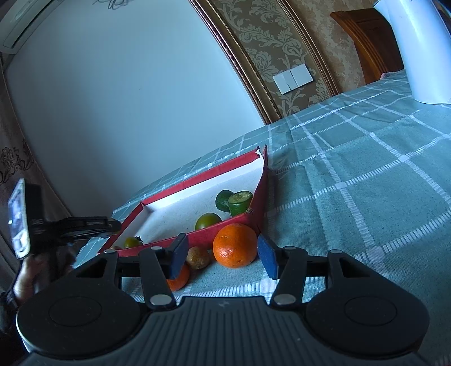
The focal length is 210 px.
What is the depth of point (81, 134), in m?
0.942
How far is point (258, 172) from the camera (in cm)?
36.5
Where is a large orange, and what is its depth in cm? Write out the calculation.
Pixel: (235, 241)
Endpoints: (234, 223), (234, 268)
Apparent size = 268 - 223 = 45 px
Real size ≈ 4.2 cm
Depth = focal length · real size / apparent size = 210 · 4.2 / 45 = 19.6 cm
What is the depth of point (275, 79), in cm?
81.0
